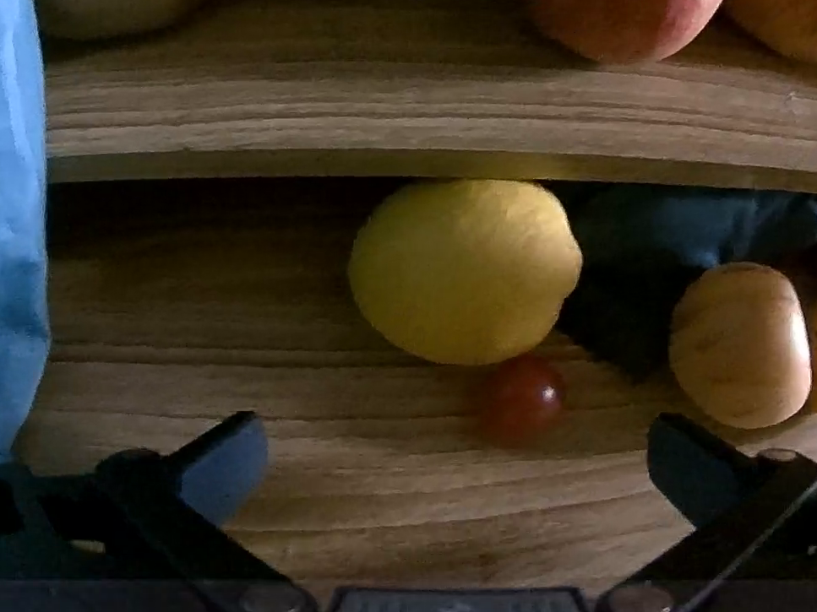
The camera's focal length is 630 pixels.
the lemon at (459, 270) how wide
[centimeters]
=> Best guess: 6.2 centimetres.
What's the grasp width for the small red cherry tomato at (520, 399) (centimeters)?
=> Something like 2.8 centimetres.
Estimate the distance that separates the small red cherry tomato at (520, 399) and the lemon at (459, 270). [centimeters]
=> Best guess: 4.2 centimetres.
